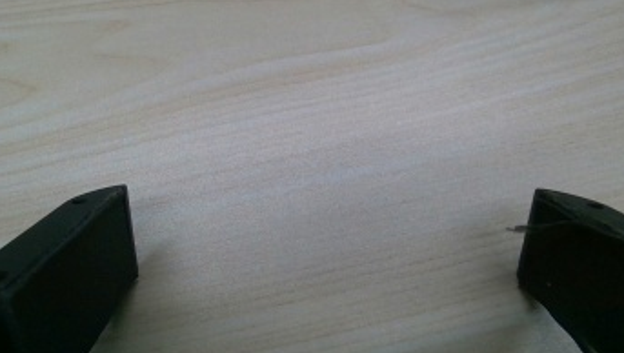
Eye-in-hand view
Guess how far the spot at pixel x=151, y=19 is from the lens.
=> The camera is 13.5 centimetres from the spot at pixel x=151, y=19.
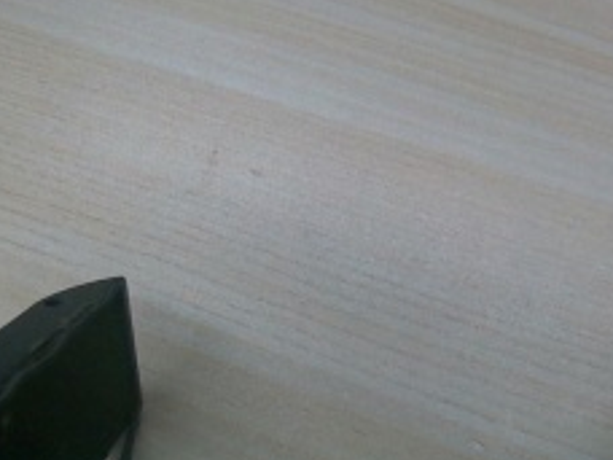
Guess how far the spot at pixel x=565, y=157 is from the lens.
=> The camera is 11.9 centimetres from the spot at pixel x=565, y=157.
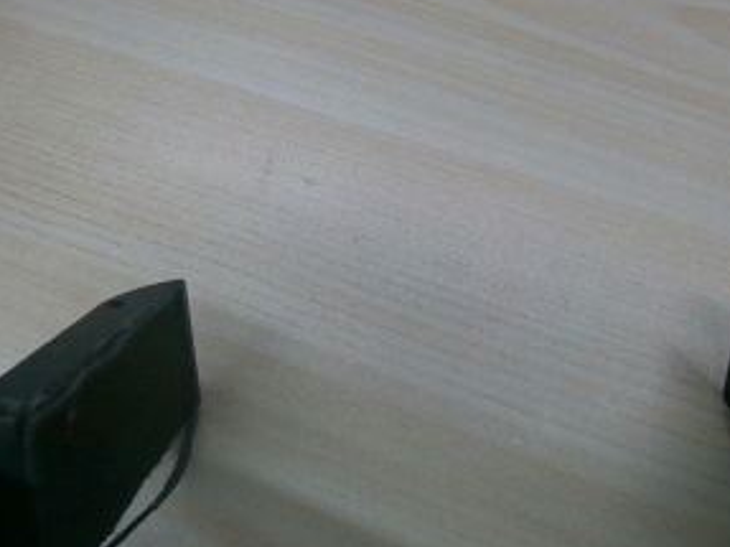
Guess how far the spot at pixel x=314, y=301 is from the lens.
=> The camera is 11.0 centimetres from the spot at pixel x=314, y=301.
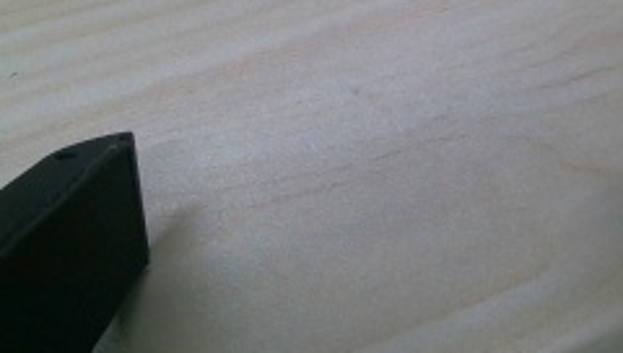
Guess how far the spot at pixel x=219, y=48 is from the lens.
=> The camera is 11.7 centimetres from the spot at pixel x=219, y=48.
